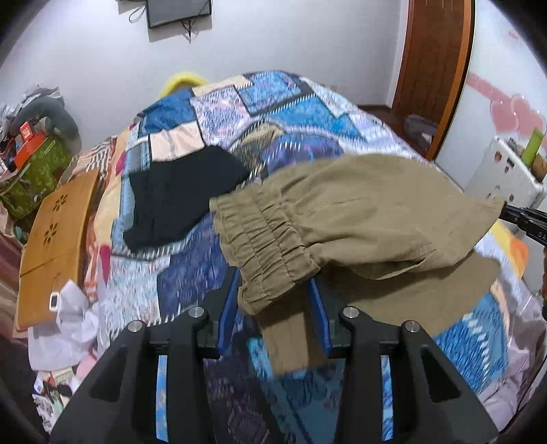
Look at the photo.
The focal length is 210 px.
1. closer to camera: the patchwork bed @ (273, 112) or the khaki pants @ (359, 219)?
The khaki pants.
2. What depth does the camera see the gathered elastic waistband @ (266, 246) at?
Approx. 13.1 centimeters.
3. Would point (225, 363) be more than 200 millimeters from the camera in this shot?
No.
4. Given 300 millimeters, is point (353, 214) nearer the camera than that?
Yes.
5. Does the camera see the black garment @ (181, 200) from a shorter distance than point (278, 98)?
Yes.
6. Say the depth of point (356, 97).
Approx. 179.6 centimeters.
